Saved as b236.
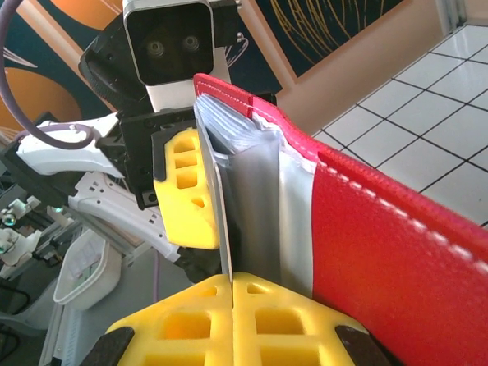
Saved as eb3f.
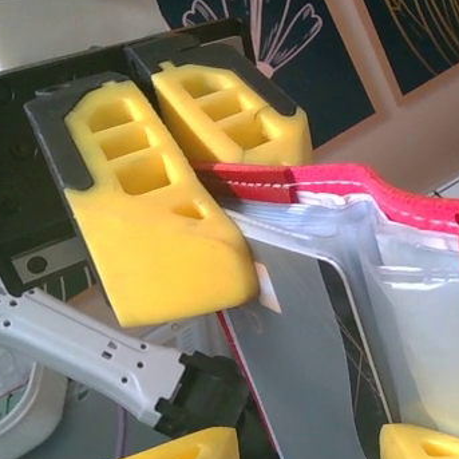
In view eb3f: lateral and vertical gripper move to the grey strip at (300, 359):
0.2cm to the left; 0.8cm up.
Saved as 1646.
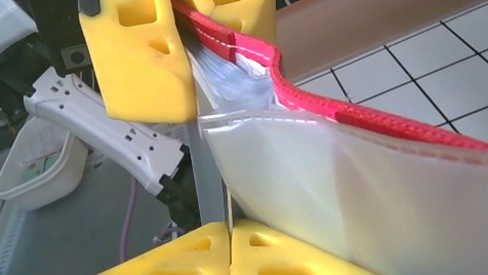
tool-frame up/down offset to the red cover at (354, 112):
4.4cm up.
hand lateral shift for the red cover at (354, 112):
1.7cm to the right.
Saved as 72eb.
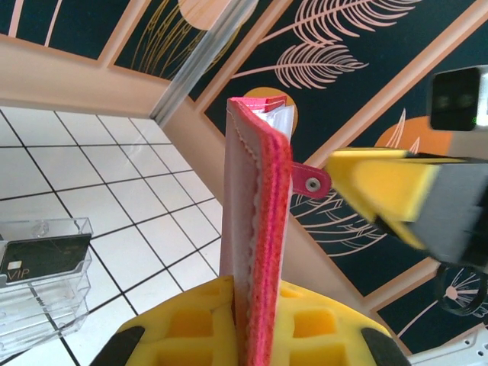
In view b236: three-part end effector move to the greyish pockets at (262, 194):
0.8cm to the right; 2.9cm up; 0.6cm forward.
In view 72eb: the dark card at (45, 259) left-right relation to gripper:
Left.
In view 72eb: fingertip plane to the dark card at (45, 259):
18.7cm.
